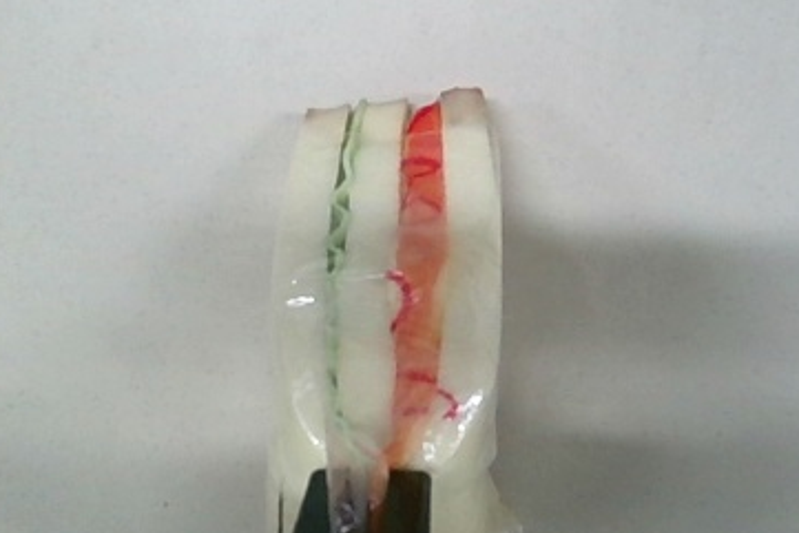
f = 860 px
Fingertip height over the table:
0.079 metres.
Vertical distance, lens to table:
0.231 metres.
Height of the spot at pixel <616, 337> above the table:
0.000 metres.
